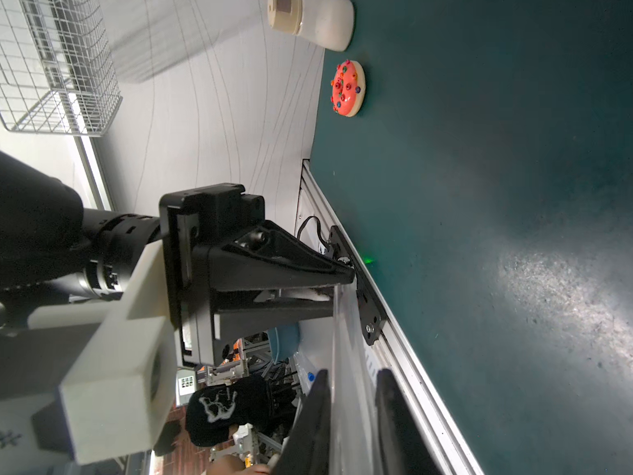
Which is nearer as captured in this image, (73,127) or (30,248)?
(30,248)

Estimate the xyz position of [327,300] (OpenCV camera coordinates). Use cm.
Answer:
(0.8, 3.5, 16.8)

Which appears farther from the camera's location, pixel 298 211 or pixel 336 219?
pixel 298 211

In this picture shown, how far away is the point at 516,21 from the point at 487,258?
16.5 centimetres

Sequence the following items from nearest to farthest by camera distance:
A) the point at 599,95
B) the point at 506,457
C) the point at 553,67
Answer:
1. the point at 599,95
2. the point at 553,67
3. the point at 506,457

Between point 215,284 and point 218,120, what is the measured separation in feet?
1.606

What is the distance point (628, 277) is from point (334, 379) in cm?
17.3

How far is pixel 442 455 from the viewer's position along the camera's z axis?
284 millimetres

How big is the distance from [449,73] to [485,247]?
0.151 meters

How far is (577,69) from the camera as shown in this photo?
0.145m

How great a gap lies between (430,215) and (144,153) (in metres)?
0.552

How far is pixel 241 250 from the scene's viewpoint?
155mm

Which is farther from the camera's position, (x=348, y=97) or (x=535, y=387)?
(x=348, y=97)

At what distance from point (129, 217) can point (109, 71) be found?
41.0cm

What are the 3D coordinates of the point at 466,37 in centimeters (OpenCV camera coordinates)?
(12.8, -15.9, 21.7)

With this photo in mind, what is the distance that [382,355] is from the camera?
384mm

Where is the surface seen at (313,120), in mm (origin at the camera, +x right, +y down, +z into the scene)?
(-2, -242, 612)

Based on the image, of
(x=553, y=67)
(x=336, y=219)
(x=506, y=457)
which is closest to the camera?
(x=553, y=67)

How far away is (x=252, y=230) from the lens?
7.09 inches

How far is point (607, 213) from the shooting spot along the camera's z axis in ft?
0.449

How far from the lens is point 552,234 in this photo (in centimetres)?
16.5

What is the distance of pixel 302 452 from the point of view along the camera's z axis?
6.3 centimetres

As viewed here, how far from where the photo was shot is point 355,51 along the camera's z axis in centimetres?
40.1
